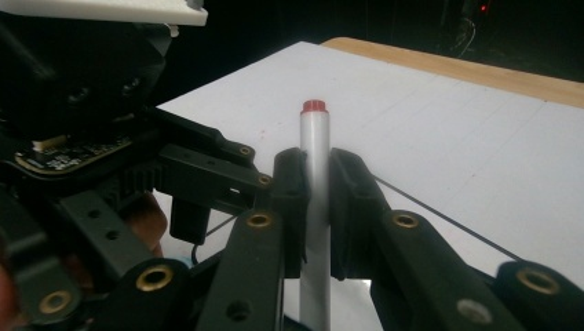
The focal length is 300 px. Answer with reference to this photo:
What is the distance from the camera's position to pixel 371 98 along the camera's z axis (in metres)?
0.372

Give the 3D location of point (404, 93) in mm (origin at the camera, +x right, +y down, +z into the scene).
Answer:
(139, -89, 369)

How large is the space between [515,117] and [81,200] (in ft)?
1.191

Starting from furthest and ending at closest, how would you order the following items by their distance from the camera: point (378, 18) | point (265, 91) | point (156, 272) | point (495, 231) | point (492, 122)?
point (378, 18) > point (265, 91) > point (492, 122) > point (495, 231) > point (156, 272)

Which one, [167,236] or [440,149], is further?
[440,149]

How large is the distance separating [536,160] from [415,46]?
1389 millimetres

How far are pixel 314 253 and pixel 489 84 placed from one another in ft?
1.306

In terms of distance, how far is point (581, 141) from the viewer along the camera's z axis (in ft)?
0.855

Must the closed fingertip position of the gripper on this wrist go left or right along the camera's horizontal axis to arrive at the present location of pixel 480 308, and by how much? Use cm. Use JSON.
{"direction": "right", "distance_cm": 2.2}

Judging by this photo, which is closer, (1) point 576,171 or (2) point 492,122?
(1) point 576,171

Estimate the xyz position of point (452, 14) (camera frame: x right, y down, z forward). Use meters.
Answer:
(0.794, -0.743, 1.465)

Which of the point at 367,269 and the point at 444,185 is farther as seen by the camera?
the point at 444,185

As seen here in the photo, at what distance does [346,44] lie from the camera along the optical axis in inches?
22.37

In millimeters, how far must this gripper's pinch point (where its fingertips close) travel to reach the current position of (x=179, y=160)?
64

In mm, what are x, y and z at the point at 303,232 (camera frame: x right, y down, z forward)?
(3, 18, 82)

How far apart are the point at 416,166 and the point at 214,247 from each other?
188mm

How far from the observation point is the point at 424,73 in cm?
40.1

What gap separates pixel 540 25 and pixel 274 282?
5.747ft

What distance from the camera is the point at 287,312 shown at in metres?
0.187

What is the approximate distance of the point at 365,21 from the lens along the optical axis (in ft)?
4.512

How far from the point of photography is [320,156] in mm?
105

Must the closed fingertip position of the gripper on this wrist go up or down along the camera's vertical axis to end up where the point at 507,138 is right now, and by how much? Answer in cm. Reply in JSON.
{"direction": "up", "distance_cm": 3.2}

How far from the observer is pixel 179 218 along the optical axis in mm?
156

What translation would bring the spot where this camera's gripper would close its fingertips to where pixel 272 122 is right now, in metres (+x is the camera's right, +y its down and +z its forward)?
(-0.033, -0.059, 0.254)

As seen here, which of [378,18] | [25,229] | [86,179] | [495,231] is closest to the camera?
[25,229]

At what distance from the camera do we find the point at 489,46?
1511 millimetres

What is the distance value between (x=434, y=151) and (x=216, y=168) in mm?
223
